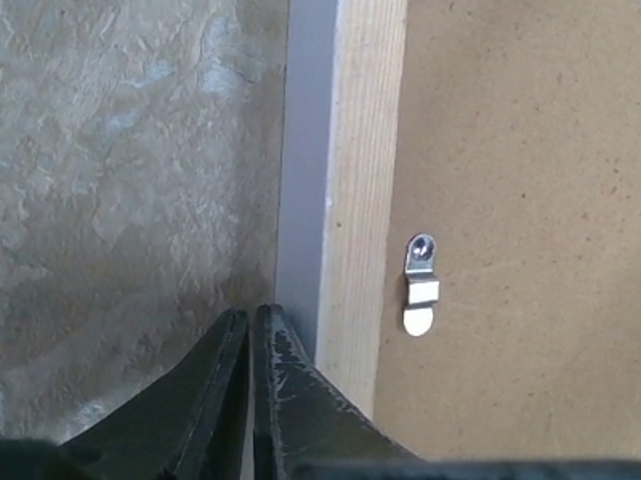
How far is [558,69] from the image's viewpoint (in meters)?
0.17

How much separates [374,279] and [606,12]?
9.3cm

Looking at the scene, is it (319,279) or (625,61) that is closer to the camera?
(319,279)

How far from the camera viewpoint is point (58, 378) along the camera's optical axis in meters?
0.13

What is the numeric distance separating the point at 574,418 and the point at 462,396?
46 millimetres

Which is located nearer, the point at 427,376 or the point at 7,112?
the point at 7,112

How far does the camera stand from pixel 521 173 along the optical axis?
171 millimetres

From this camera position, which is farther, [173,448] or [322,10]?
[322,10]

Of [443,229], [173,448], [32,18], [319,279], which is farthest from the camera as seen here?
[443,229]

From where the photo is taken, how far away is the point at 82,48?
12.1cm

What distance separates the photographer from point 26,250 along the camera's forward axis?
0.411 feet

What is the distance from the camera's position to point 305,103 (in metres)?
0.14

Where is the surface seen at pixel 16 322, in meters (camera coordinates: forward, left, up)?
(0.128, 0.057, -0.016)

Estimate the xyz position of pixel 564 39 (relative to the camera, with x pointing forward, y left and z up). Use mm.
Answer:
(167, -59, 49)

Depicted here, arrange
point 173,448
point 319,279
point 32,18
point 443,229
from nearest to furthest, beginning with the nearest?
point 173,448, point 32,18, point 319,279, point 443,229

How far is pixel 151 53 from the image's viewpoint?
12.7 cm

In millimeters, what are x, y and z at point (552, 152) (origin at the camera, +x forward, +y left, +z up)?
(174, -58, 22)

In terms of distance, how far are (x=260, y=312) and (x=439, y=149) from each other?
5.6 centimetres

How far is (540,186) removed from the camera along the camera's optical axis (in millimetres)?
175

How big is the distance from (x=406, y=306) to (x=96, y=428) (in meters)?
0.09

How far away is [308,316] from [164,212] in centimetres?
3.6

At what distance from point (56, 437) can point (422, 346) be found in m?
0.09

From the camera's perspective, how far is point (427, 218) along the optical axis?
0.16 metres
